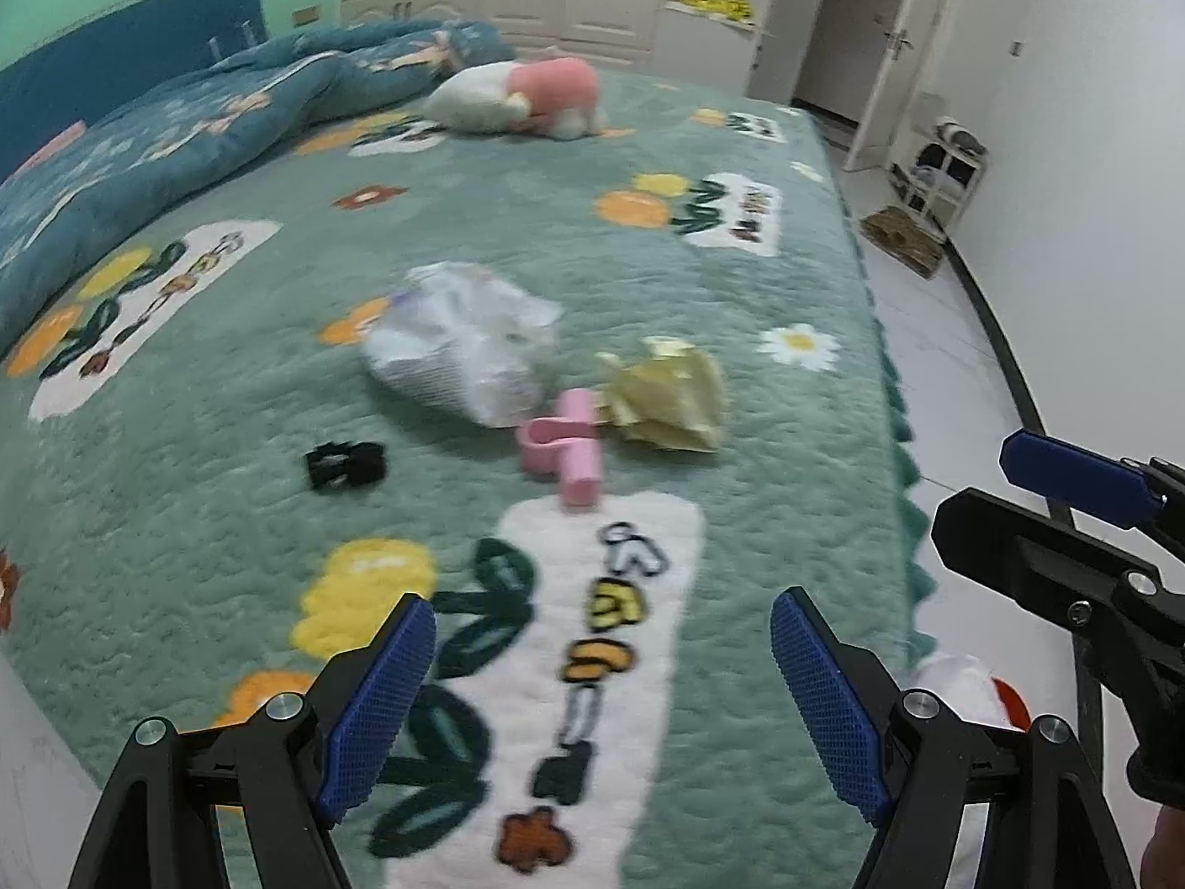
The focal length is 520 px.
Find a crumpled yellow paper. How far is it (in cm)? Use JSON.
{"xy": [674, 401], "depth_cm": 27.3}
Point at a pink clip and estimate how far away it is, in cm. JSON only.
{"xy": [564, 447], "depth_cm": 27.8}
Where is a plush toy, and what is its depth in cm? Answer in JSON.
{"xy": [518, 96], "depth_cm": 60.1}
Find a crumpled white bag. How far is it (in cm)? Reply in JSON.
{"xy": [468, 346], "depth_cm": 27.8}
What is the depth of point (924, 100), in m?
2.300
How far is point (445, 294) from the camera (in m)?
0.313
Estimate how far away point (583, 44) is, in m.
1.649
